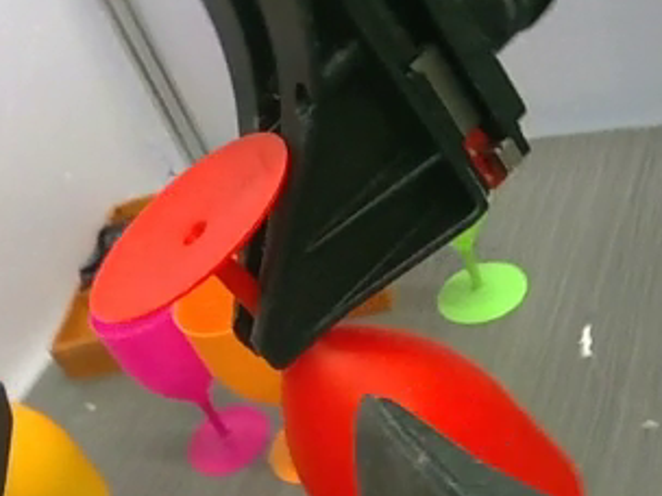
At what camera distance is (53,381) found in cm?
86.9

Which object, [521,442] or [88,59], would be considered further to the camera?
[88,59]

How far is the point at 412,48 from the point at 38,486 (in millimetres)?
361

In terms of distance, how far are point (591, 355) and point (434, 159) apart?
1.435ft

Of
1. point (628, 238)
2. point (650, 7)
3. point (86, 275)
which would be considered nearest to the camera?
point (628, 238)

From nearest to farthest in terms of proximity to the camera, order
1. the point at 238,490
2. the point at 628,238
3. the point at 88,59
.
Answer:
1. the point at 238,490
2. the point at 628,238
3. the point at 88,59

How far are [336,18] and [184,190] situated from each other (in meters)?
0.072

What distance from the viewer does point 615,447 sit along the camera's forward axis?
0.581 m

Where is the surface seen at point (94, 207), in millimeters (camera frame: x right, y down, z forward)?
(-286, -50, 1013)

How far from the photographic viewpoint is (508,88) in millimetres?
254

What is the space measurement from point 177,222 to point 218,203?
0.016m

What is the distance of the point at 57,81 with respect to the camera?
0.972 m

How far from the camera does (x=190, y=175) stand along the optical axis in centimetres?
27.4

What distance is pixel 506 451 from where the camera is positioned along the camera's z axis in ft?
0.874

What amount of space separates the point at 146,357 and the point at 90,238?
0.440m

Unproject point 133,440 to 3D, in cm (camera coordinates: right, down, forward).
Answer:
(-17.8, 17.5, 75.1)

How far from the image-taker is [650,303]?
2.201 feet

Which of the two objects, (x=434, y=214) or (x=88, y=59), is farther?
(x=88, y=59)

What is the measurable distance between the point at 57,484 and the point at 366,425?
403mm

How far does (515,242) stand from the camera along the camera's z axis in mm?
783

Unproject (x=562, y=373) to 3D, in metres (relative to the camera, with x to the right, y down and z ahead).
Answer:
(0.165, 0.092, 0.647)

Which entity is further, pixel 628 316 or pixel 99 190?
pixel 99 190

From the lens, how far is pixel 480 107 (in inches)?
10.09
